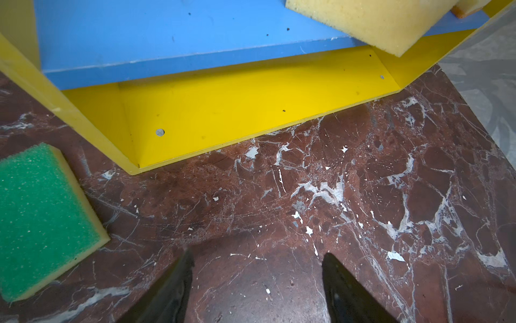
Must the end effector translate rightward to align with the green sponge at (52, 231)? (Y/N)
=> N
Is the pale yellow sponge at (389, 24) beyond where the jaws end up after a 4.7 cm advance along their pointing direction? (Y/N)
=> Y
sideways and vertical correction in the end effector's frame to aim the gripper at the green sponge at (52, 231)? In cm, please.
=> 18.3 cm to the left and 3.9 cm down
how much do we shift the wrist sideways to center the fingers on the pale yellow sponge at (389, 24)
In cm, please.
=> 10.9 cm to the right
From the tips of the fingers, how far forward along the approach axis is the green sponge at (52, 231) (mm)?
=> 60 mm
